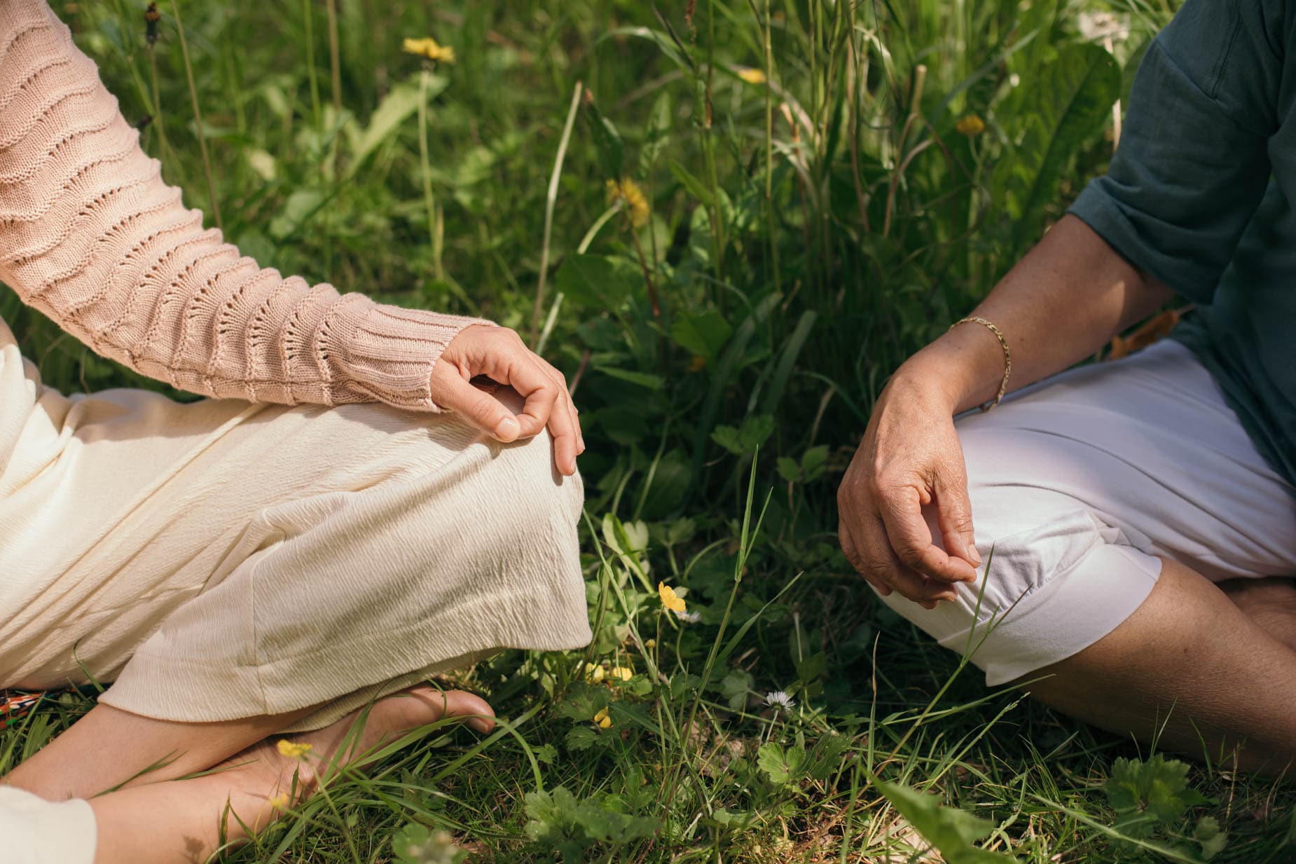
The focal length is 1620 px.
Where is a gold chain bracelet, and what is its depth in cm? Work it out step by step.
Position in the image: (1004, 356)
Endpoints: (981, 318), (1002, 397)
Size in pixels = √((1002 − 981)² + (397 − 318)²) = 82 px
True size ≈ 6.0 cm
Distance from the camera = focal length × true size / size in pixels = 1620 × 6.0 / 82 = 118.5 cm
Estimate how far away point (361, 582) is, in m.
1.068
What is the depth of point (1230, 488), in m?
1.180
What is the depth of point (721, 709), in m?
1.185
